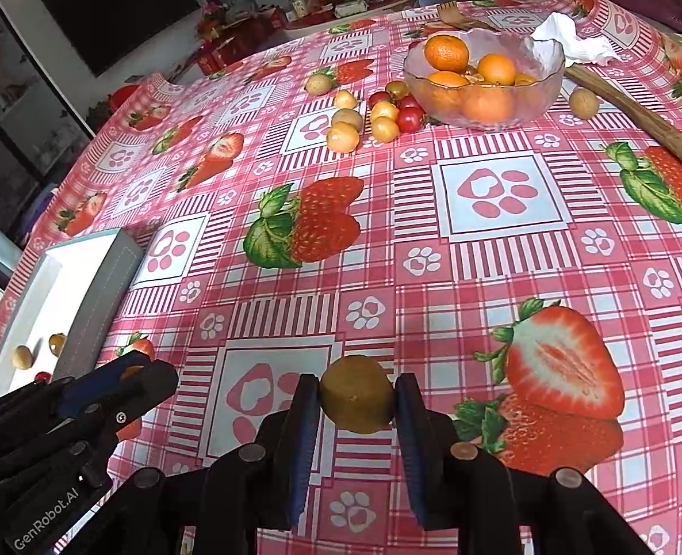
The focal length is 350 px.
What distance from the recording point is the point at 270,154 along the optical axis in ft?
0.989

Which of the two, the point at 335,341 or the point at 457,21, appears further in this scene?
the point at 457,21

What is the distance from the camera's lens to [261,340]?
0.187 metres

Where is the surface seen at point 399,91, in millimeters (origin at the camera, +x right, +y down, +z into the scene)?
(48, -159, 270)

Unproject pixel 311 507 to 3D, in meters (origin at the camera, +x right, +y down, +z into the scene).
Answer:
(-0.013, 0.097, 0.127)

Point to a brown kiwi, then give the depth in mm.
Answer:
[357, 400], 103 mm

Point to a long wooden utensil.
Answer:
(658, 131)

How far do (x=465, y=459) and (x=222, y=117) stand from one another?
462 millimetres

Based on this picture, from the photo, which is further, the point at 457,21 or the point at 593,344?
the point at 457,21

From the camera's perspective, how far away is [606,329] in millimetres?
125

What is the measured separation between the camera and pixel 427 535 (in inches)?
4.20

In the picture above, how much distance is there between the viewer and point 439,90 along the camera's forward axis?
7.76 inches

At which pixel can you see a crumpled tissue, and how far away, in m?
(571, 45), 0.222 m

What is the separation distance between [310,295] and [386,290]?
0.141 feet

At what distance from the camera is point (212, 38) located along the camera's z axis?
8.916 ft

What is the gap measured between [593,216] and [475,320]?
95 millimetres

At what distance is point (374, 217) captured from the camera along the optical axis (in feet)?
0.689

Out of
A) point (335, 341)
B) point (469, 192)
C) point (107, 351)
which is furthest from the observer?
point (107, 351)

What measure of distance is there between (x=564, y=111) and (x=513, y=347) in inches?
8.16

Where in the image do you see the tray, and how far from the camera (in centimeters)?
[103,289], 24.1 centimeters

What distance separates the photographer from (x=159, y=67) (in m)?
2.310
